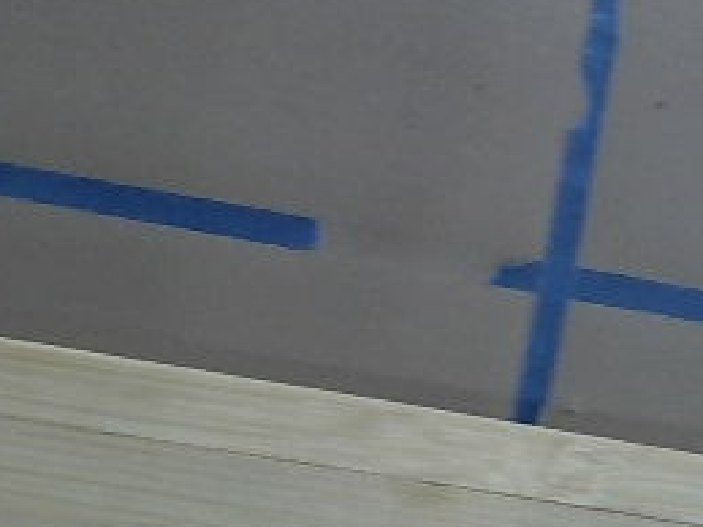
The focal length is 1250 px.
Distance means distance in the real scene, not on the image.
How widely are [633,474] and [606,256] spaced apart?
2.52 inches

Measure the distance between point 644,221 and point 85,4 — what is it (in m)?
0.178

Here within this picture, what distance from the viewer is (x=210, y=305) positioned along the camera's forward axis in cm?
37.0

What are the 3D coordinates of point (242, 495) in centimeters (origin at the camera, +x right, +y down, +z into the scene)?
(-3.0, 6.5, 35.3)

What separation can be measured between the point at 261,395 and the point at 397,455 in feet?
0.137

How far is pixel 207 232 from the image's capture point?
14.57 inches

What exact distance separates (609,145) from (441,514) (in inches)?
4.71

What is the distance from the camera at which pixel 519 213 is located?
37.4 cm

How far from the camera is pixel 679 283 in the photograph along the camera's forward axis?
1.233 ft

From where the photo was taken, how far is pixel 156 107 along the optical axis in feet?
1.213

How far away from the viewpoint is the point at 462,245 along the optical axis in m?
0.373

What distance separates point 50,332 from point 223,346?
0.051 meters

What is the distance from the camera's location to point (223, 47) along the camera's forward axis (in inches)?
14.59

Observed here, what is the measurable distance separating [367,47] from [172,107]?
61mm

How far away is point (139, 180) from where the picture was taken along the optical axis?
0.369 meters

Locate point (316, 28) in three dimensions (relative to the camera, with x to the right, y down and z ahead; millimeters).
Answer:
(-11, -70, 372)

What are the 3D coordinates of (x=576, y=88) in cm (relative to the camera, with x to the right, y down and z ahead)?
(6.8, -5.3, 37.5)

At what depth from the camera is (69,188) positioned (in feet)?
1.209
